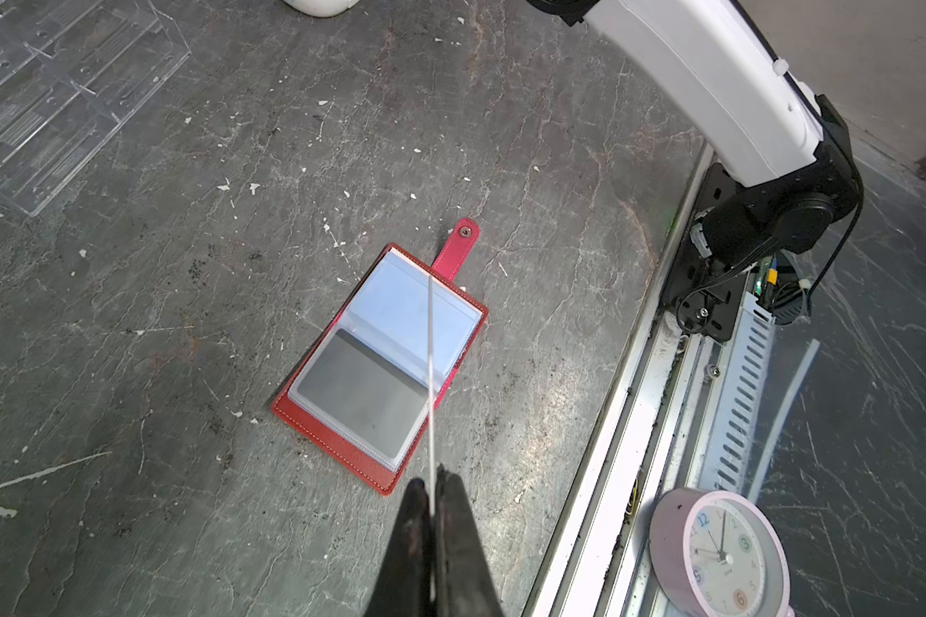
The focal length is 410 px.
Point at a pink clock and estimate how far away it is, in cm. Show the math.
Location: (718, 557)
Edges: (673, 602), (770, 524)
Size in the image = √((770 − 673)² + (602 − 524)²) = 124 px
Real size ≈ 9.0 cm
Distance = focal length × real size / size in the image = 410 × 9.0 / 124 = 29.8 cm
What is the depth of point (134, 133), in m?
0.365
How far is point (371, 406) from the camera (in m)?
0.307
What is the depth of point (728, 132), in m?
0.309
